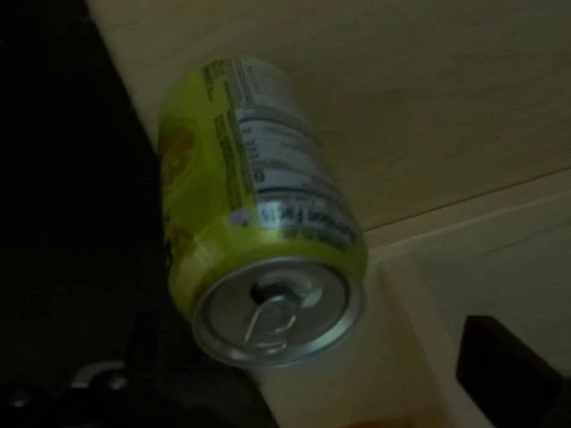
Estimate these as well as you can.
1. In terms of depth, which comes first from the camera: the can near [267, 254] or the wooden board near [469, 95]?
the can
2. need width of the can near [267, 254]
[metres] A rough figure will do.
0.06m
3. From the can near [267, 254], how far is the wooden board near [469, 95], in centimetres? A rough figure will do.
17cm
